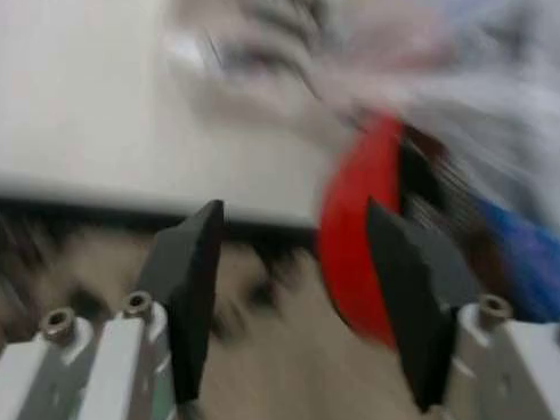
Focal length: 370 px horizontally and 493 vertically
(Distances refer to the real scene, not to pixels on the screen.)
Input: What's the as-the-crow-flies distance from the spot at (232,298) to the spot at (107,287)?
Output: 17.1 centimeters.
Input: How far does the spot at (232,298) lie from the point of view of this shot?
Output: 54.0 centimeters.
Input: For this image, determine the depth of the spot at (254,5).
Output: 38.6 centimeters.
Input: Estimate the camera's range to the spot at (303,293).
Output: 59.8 centimeters.
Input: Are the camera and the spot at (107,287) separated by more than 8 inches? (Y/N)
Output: Y.
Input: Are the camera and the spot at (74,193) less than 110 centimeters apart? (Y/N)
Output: Y.
